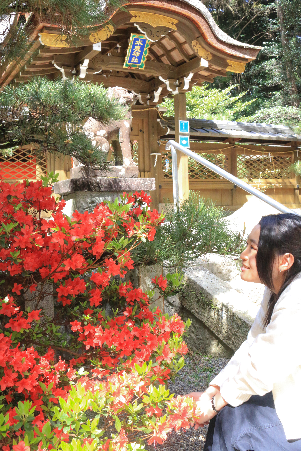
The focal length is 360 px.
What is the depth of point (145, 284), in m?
2.125
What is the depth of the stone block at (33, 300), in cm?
191.1
